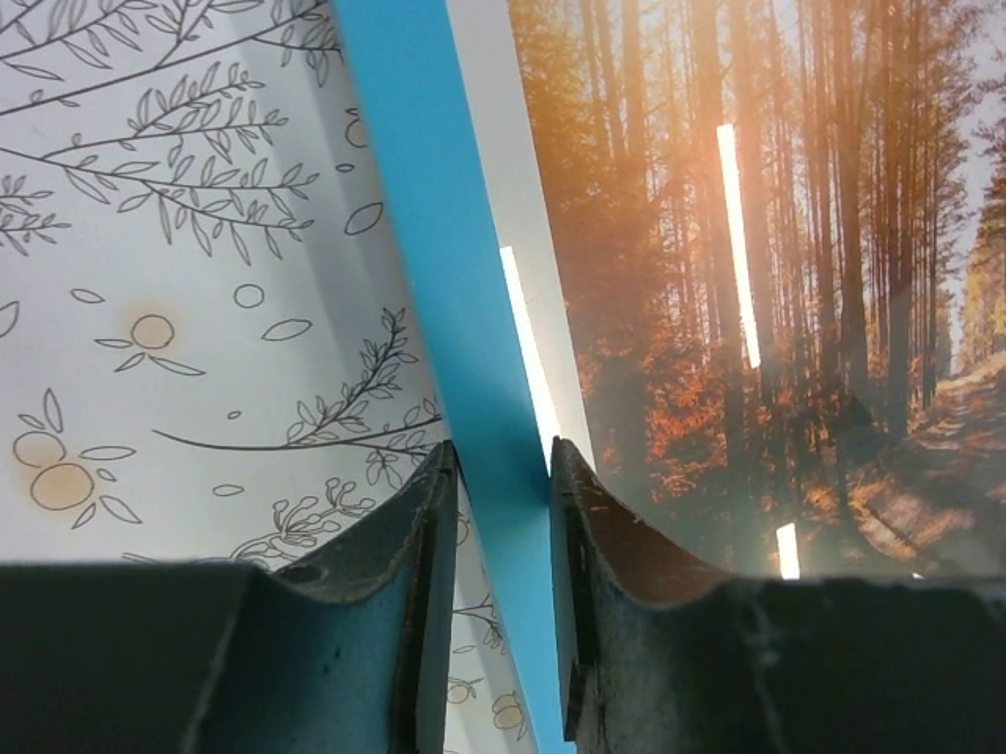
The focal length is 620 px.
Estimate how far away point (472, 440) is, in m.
0.139
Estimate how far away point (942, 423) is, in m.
0.206
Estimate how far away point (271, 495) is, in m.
0.154
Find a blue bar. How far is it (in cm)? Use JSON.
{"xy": [396, 40], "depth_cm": 11.2}
